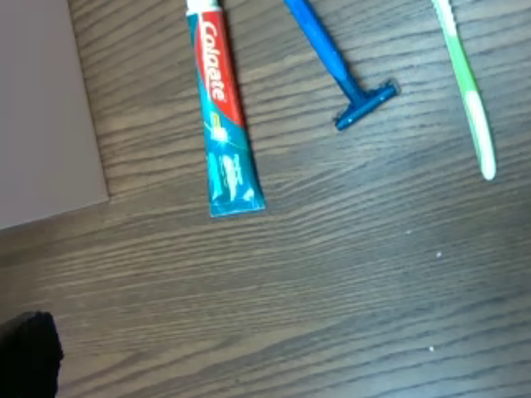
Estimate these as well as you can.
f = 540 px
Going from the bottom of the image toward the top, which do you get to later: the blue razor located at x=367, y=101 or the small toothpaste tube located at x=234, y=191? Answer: the blue razor
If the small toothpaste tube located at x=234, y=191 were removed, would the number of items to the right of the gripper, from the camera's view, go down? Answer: no
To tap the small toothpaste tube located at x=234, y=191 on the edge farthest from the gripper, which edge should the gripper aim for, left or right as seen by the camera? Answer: left
